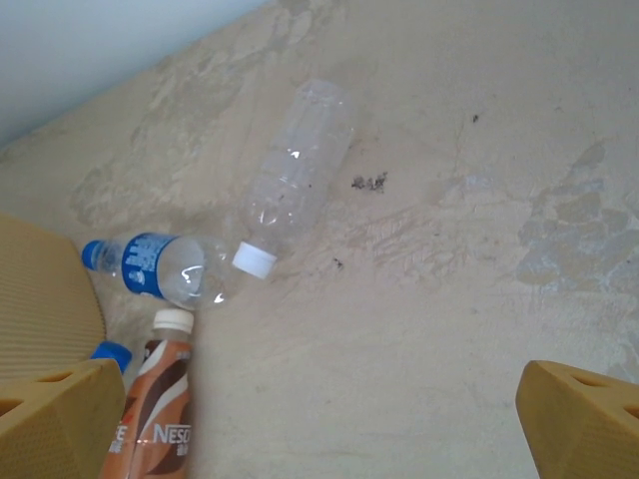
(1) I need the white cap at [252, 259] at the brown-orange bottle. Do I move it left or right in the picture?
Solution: Left
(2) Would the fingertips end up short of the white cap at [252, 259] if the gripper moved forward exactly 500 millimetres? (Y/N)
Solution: N
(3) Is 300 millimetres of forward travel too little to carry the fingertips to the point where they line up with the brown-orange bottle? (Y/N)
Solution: N
